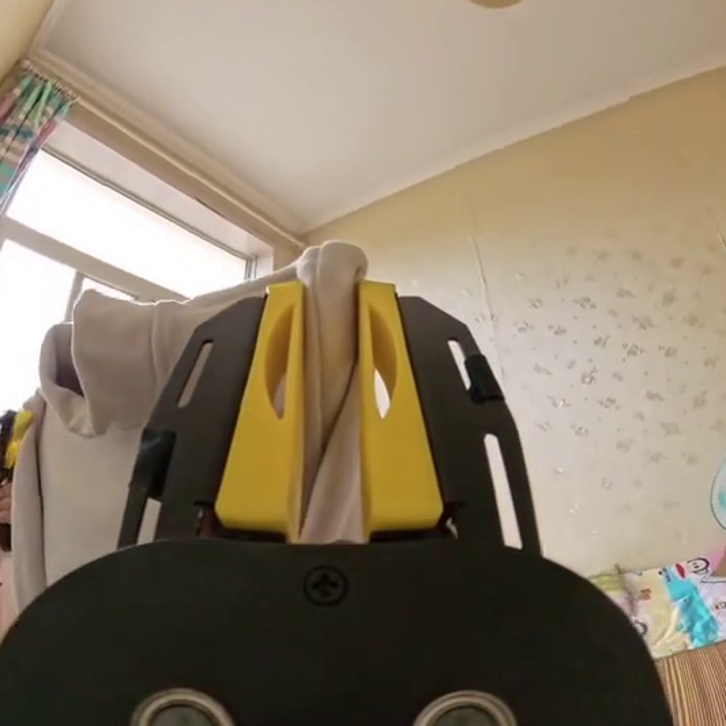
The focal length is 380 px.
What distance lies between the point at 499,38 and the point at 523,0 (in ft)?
0.837

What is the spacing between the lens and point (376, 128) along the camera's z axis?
6.676 feet

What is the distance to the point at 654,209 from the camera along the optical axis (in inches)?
63.95

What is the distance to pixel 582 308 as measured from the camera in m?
1.819

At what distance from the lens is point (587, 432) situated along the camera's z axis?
172.1cm

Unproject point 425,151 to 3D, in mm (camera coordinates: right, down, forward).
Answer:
(441, -1367, 2239)

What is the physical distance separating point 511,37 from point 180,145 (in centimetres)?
204.3

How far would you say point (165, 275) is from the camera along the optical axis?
6.934 ft

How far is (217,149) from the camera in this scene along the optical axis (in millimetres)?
2038

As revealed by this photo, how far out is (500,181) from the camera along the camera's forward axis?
2144mm

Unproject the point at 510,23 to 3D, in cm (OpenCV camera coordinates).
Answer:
(81.8, -166.8, 136.6)

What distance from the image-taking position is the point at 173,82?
152.4 centimetres

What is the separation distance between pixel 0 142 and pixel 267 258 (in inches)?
77.58

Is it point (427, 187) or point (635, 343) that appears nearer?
point (635, 343)

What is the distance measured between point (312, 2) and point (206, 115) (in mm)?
921

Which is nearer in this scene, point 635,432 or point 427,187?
point 635,432

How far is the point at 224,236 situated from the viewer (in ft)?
8.190

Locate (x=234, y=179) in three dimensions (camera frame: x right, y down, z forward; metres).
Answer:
(-0.865, -1.230, 2.274)

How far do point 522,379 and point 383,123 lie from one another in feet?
5.525

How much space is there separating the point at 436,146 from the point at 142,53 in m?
1.873
